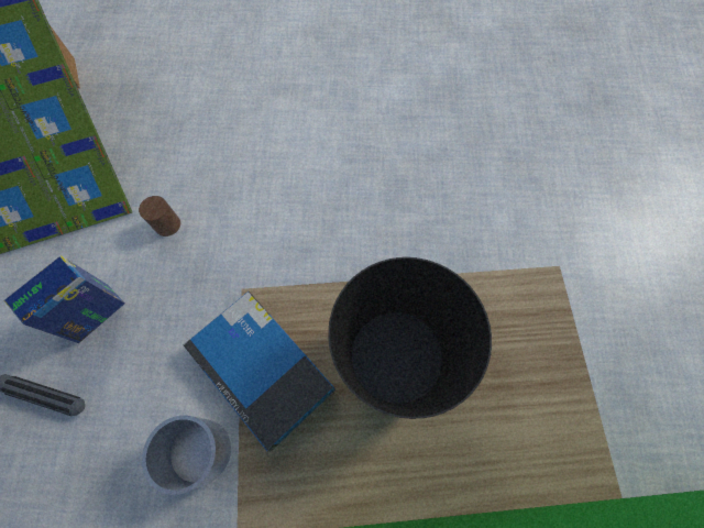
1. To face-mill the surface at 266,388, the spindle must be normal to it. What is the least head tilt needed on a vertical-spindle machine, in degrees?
0°
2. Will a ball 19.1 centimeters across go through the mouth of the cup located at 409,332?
no
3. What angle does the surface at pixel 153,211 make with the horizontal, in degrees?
0°
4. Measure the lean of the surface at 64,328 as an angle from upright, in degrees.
0°
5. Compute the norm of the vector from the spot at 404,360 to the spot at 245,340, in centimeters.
11.8 centimeters
